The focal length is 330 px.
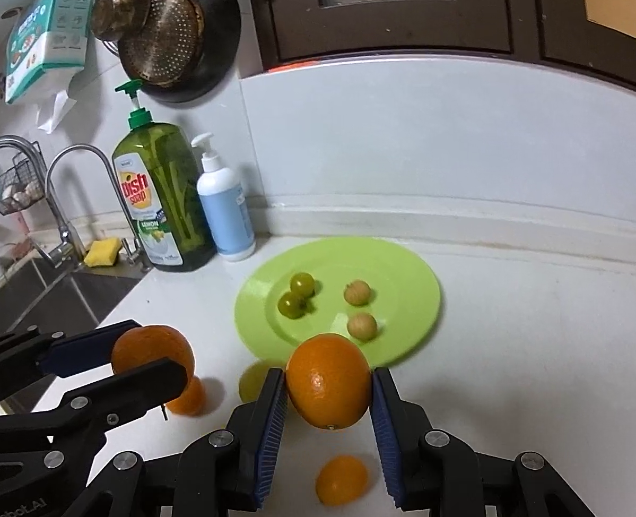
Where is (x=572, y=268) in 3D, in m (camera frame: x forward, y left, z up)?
(0.347, -0.344, -0.005)

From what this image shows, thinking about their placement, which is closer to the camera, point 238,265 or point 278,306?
point 278,306

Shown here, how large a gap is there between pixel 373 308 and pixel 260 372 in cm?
15.0

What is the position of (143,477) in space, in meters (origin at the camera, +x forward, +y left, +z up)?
(0.058, 0.044, -0.052)

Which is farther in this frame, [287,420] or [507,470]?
[287,420]

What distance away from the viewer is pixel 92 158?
57.2 centimetres

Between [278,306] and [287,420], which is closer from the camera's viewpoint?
[287,420]

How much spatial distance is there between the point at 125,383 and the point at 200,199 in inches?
15.42

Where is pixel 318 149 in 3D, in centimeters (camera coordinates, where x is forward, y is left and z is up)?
(43.6, 0.0, 15.1)

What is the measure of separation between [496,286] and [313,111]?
320mm

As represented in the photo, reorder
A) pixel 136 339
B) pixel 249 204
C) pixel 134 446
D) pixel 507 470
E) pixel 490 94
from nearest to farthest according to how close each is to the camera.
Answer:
1. pixel 507 470
2. pixel 136 339
3. pixel 134 446
4. pixel 490 94
5. pixel 249 204

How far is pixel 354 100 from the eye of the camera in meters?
0.383

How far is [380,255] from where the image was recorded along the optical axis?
0.401m

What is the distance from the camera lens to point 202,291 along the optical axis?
425 millimetres

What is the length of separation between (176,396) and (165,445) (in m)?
0.174

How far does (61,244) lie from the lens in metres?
0.582

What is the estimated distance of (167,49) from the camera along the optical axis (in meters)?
0.354

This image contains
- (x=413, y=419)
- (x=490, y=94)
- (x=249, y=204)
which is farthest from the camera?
(x=249, y=204)

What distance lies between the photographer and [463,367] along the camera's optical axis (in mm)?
263

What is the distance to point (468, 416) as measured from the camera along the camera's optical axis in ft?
0.725

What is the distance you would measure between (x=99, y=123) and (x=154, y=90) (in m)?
0.216

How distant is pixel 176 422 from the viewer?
254mm

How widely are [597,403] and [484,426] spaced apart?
120mm
